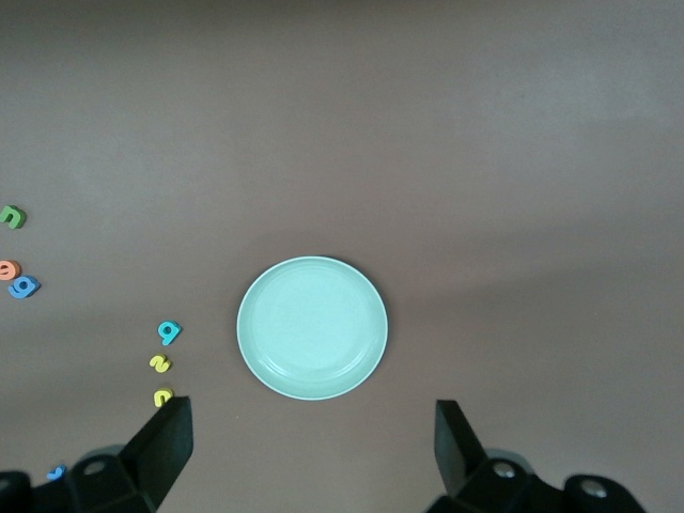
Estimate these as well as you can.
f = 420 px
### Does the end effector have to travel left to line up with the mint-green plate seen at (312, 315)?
yep

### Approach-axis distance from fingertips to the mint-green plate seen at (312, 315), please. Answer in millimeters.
395 millimeters

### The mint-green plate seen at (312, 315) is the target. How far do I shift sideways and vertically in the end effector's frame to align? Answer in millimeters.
left 28 millimeters, down 64 millimeters

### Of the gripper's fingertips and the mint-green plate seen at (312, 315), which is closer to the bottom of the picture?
the gripper's fingertips

